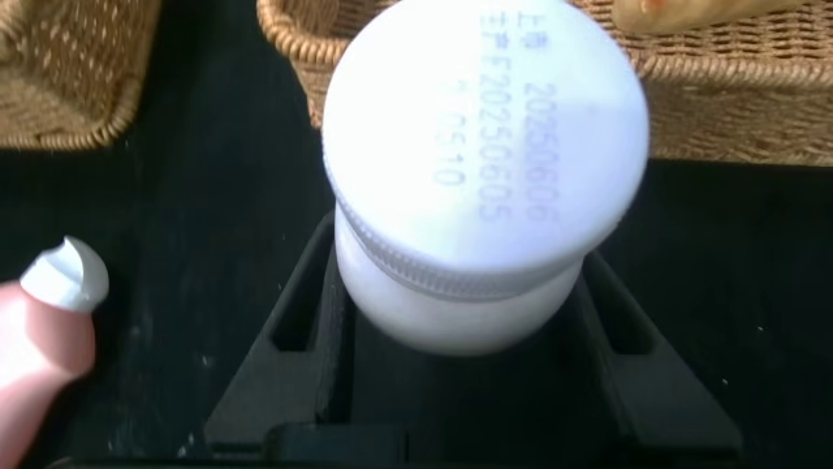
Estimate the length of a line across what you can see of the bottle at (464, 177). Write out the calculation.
True span ≈ 4.8 cm
Edges: (328, 177), (641, 177)
Span in pixels = 641 − 328 = 313 px
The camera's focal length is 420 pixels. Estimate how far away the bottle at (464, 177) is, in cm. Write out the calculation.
Distance from the camera = focal length × true span ÷ span in pixels = 420 × 4.8 ÷ 313 = 6.4 cm
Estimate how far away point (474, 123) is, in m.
0.064
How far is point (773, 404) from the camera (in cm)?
17.0
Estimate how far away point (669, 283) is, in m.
0.185
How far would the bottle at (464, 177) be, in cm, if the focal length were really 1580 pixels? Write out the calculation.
Distance from the camera = focal length × true span ÷ span in pixels = 1580 × 4.8 ÷ 313 = 24.2 cm
